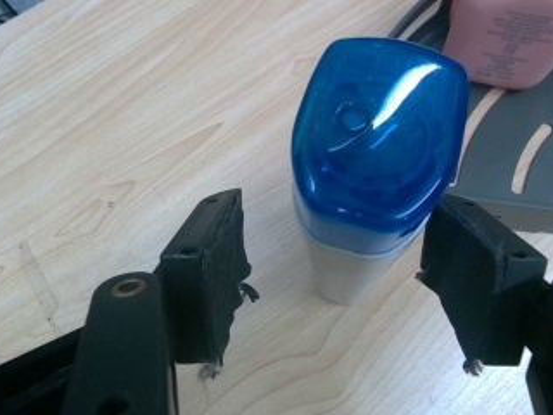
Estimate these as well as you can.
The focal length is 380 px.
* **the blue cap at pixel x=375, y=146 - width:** 3.1 cm
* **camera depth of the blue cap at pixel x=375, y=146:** 6.9 cm
